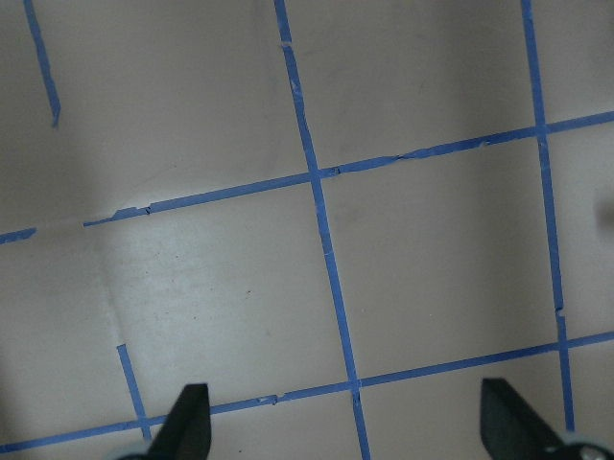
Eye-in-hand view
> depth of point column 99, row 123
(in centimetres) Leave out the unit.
45.6
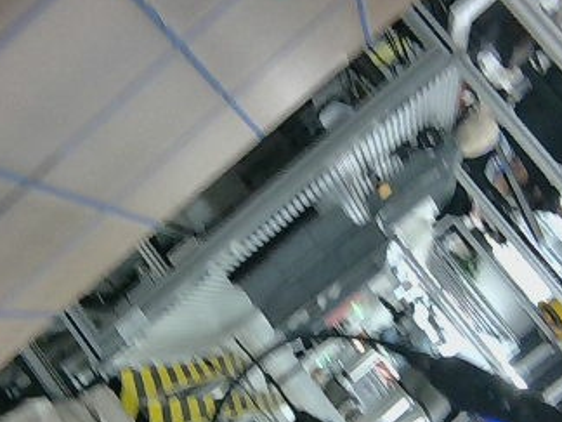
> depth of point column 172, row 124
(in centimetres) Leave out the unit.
108.0
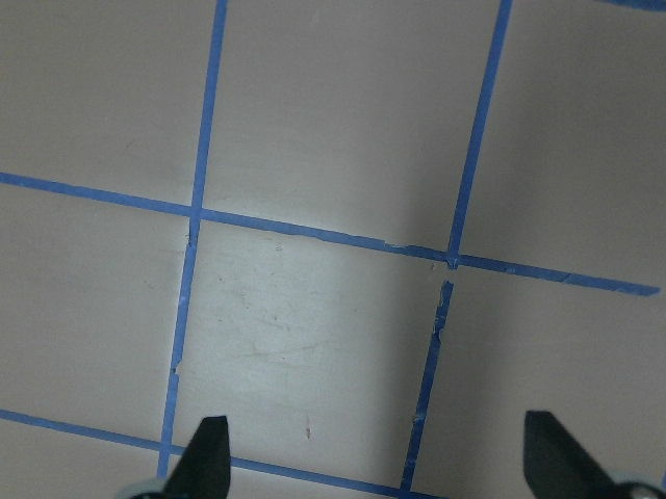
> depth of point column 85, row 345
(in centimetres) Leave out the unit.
47.3
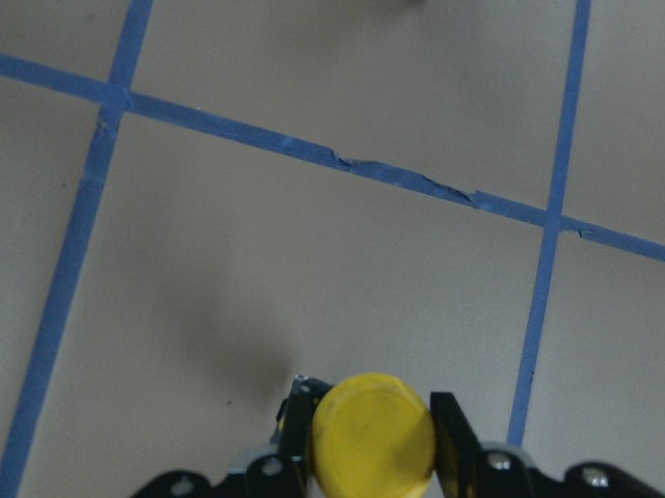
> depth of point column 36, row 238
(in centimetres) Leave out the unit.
21.2
